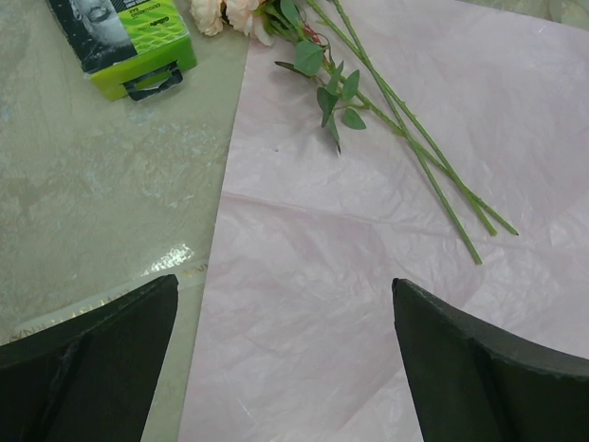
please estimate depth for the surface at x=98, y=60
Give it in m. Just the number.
0.322
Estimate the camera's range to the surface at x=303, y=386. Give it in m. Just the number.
0.376
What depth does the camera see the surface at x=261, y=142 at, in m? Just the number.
0.386
